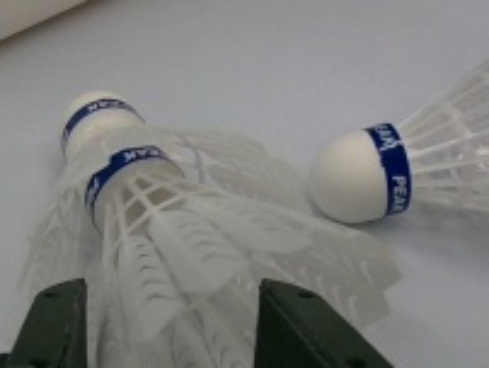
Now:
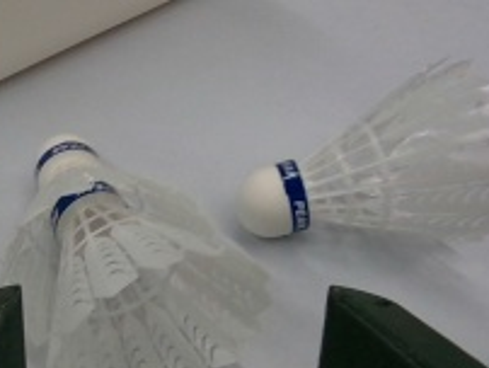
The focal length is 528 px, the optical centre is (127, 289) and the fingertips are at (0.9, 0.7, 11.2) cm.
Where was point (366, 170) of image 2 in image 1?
out of view
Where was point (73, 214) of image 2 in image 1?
[120, 185]
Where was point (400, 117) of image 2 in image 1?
out of view
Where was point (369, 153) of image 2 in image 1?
out of view
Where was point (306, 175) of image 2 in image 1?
[407, 142]
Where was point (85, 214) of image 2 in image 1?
[138, 184]
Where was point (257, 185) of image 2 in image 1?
[342, 155]
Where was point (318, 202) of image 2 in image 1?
[422, 177]
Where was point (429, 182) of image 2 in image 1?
out of view
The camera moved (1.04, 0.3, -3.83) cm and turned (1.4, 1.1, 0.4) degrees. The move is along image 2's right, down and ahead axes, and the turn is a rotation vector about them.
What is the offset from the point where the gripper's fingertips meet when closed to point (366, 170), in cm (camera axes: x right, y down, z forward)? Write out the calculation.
Same point in image 1: out of view, so can't triangulate
Depth by eye: about 17.1 cm
Right of the camera = (x - centre x) * depth / focal length = (366 - 127) * 17.1 / 528 = 7.7 cm
Down from the camera = (y - centre y) * depth / focal length = (170 - 289) * 17.1 / 528 = -3.9 cm
Offset = (right, down, depth) - fingertips = (7.7, -3.9, 17.1) - (0.9, 0.7, 11.2) = (6.8, -4.6, 5.9) cm
Is that point where the fingertips would close? no
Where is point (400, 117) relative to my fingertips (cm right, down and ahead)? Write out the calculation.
Same point in image 1: out of view, so can't triangulate
Depth by eye: about 17.0 cm
Right of the camera = (x - centre x) * depth / focal length = (400 - 127) * 17.0 / 528 = 8.8 cm
Down from the camera = (y - centre y) * depth / focal length = (117 - 289) * 17.0 / 528 = -5.5 cm
Offset = (right, down, depth) - fingertips = (8.8, -5.5, 17.0) - (0.9, 0.7, 11.2) = (7.9, -6.2, 5.8) cm
Is that point where the fingertips would close? no
